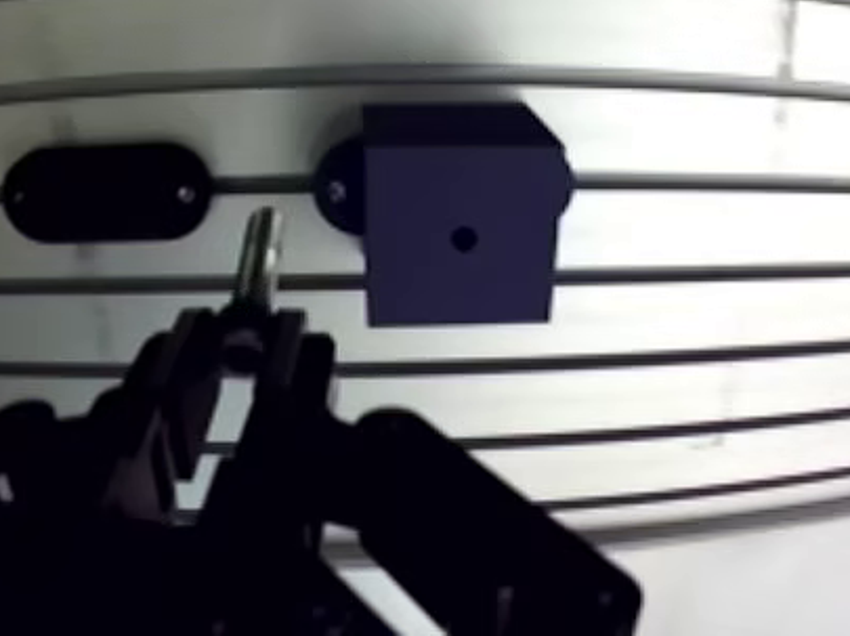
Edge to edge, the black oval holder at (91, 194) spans 4.3 cm.
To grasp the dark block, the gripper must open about 7.4 cm.
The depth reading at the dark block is 29.5 cm.
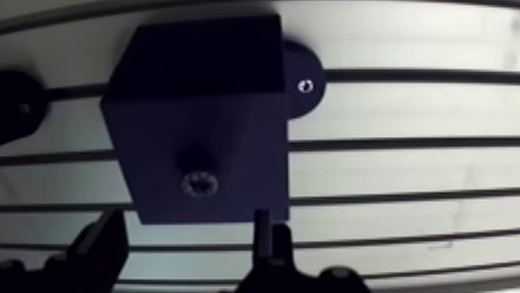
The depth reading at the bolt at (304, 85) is 23.3 cm.
